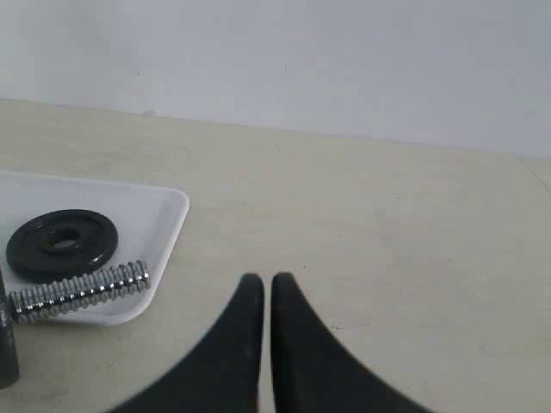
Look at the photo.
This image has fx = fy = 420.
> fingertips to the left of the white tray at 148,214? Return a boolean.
false
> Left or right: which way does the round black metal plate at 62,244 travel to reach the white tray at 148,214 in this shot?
right
